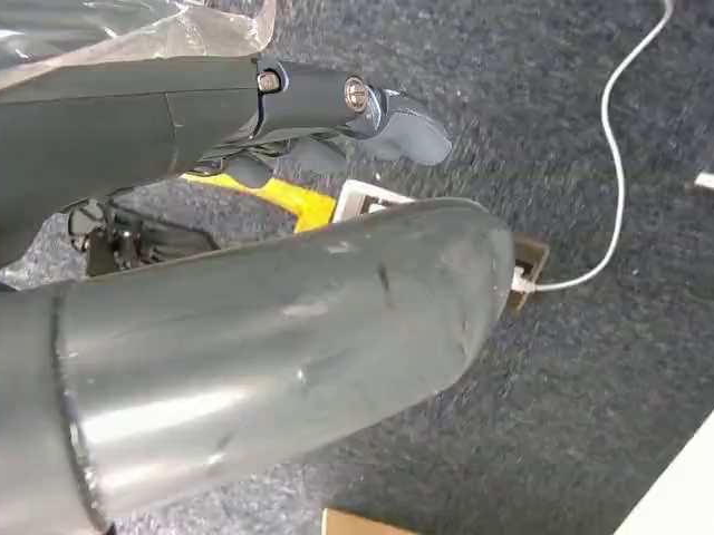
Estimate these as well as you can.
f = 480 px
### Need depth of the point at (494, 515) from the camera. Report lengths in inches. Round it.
I'd say 36 in.

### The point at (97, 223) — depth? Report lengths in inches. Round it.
The camera is 27 in from the point at (97, 223).

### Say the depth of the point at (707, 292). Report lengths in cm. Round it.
75 cm or so.

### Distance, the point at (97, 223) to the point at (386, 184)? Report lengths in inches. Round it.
The distance is about 17 in.

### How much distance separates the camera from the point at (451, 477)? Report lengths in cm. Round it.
Depth: 87 cm.

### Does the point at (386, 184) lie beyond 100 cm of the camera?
No

